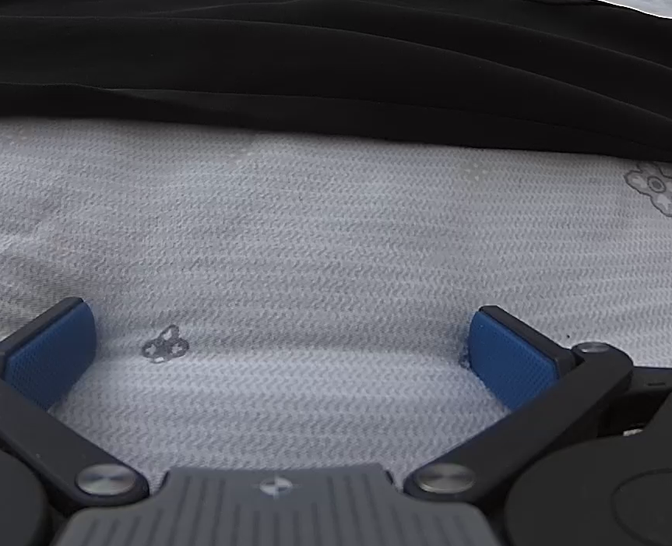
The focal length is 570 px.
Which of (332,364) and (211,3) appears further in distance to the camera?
(211,3)

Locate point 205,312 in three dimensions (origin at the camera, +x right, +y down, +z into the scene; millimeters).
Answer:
(-34, 11, 152)

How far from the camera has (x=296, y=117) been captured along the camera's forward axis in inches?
7.20

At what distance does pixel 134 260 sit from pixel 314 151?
0.066 meters

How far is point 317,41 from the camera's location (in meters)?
0.190

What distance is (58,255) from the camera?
0.459 feet

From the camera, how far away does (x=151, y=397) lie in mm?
133

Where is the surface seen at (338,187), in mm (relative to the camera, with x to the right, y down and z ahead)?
(1, -27, 186)

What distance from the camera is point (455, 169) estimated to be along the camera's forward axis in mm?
195

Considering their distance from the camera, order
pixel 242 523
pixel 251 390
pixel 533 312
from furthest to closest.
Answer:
pixel 533 312, pixel 251 390, pixel 242 523

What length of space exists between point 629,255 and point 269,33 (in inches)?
5.86

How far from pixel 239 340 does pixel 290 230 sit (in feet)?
0.132

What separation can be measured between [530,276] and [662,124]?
0.098 metres

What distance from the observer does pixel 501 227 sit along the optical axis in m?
0.187

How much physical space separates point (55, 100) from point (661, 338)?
211mm

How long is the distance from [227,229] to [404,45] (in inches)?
3.68

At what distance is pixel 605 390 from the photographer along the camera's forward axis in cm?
8.0

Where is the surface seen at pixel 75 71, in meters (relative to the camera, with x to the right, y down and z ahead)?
(-0.092, -0.069, 0.183)

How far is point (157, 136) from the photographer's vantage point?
0.570 feet

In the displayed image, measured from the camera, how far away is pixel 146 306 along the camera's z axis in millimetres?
150

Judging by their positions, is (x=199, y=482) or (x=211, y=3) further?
(x=211, y=3)

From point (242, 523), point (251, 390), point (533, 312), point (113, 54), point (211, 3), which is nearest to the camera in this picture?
point (242, 523)

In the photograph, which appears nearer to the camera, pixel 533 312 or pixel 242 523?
pixel 242 523
